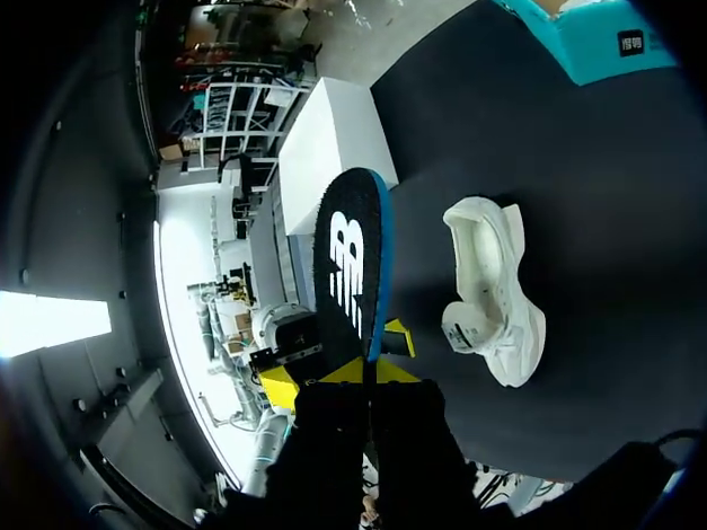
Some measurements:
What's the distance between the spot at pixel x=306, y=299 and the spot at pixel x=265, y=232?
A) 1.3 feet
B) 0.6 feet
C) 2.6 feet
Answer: C)
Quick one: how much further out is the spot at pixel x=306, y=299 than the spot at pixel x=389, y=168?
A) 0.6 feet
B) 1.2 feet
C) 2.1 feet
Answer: C)
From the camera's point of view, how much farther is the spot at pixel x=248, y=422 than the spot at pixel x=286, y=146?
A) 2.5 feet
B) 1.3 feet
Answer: A)
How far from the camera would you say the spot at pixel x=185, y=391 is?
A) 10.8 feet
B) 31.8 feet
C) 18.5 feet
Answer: A)
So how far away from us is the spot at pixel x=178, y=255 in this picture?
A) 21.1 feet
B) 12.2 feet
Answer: B)
